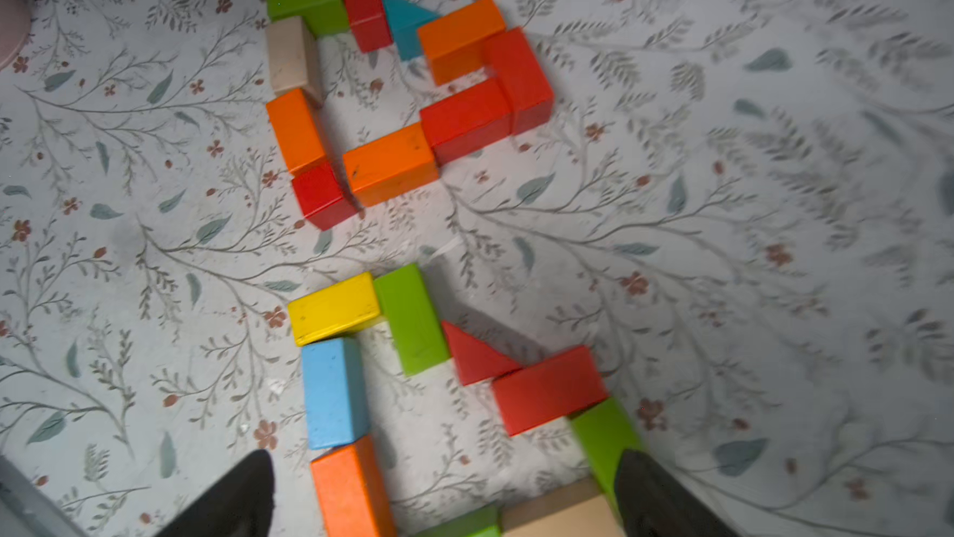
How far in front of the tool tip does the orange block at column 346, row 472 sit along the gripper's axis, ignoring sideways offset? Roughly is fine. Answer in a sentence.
The approach-axis offset between the TCP and the orange block at column 346, row 472 is 8 centimetres.
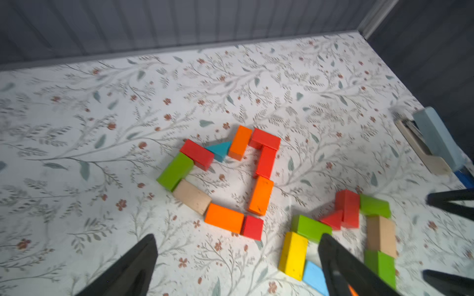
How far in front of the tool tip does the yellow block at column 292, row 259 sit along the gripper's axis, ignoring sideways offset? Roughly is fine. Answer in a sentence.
The approach-axis offset between the TCP and the yellow block at column 292, row 259 is 9 centimetres.
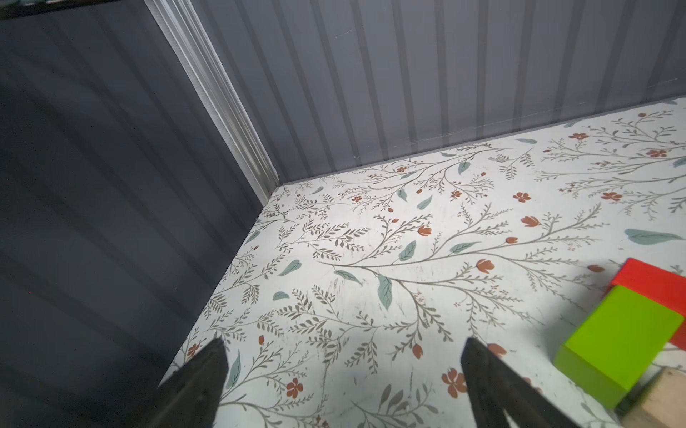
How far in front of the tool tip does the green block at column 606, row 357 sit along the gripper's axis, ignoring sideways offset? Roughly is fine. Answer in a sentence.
The approach-axis offset between the TCP and the green block at column 606, row 357 is 2 centimetres.
